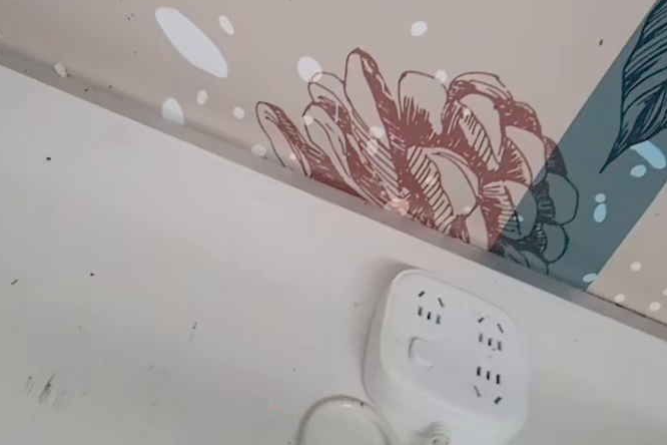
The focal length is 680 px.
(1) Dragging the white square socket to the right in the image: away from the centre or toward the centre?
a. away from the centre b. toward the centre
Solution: a
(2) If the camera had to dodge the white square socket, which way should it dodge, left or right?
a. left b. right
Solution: a
